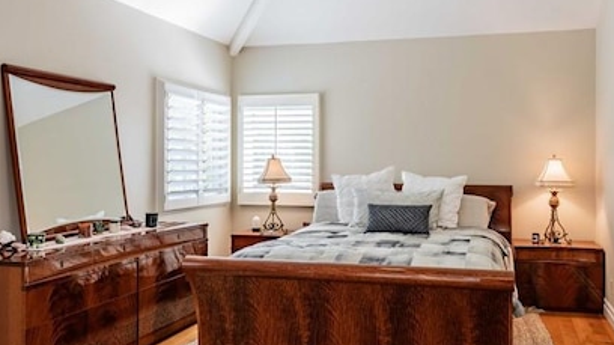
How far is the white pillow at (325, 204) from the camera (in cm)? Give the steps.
Edges: (325, 190), (325, 223)
Physical size ≈ 32.8 cm
Size in the image = 223 - 190 = 33 px
Focal length ≈ 520 px
Depth = focal length * physical size / size in the image = 520 * 32.8 / 33 = 516.8 cm
